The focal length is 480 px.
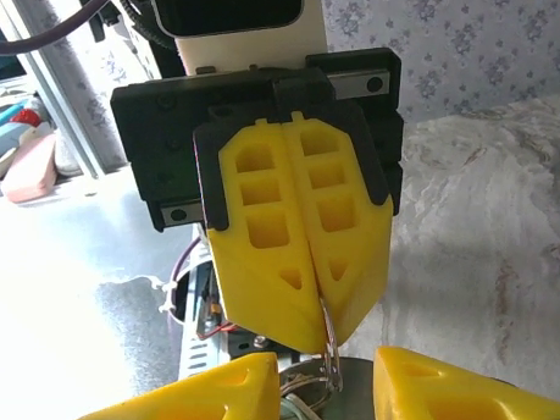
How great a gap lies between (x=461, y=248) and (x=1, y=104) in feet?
3.27

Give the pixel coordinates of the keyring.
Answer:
[330,357]

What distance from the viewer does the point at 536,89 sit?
76.6 cm

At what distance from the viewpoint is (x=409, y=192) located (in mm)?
606

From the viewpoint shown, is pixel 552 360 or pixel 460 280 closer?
pixel 552 360

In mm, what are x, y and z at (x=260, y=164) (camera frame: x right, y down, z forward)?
(-6, -14, 142)

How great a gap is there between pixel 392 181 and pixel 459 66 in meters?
0.63

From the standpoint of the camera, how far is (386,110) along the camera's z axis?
18.0cm

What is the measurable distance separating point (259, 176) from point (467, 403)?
0.266ft

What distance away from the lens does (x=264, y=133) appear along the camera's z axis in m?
0.14

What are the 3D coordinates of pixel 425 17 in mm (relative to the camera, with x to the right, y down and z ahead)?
(215, -285, 678)

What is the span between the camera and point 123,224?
67.9 centimetres

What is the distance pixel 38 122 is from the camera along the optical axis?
95.0 centimetres

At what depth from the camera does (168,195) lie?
18.0 centimetres

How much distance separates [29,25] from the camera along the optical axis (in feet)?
2.10

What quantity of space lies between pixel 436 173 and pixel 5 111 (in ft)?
2.74

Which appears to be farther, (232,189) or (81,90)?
(81,90)

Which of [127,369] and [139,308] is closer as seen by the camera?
[127,369]
